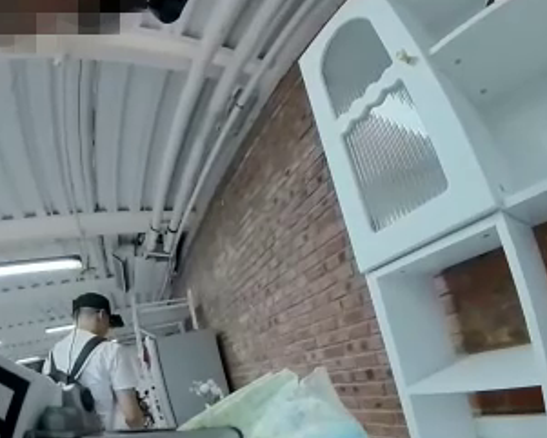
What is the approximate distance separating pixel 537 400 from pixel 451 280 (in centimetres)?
40.3

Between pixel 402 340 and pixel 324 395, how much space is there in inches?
15.37

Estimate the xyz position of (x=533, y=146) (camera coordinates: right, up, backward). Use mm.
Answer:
(523, 204, -437)

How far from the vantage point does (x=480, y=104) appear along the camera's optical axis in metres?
0.538

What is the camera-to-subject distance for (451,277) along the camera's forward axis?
638mm

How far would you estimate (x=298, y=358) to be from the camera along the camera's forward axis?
1283 mm

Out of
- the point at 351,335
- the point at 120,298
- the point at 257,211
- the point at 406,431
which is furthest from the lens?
the point at 120,298

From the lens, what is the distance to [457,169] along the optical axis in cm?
36.6

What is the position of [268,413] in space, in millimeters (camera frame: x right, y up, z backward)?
(-12, -128, -159)

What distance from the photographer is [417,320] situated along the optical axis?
50.5cm

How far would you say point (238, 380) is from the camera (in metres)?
2.040

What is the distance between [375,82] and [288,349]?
4.240ft

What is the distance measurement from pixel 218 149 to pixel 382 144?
1.586 meters

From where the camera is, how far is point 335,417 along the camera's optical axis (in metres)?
0.141

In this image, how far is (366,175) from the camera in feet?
1.817

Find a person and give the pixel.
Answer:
[99, 368]

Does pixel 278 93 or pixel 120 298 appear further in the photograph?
pixel 120 298

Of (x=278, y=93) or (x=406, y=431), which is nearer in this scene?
(x=406, y=431)
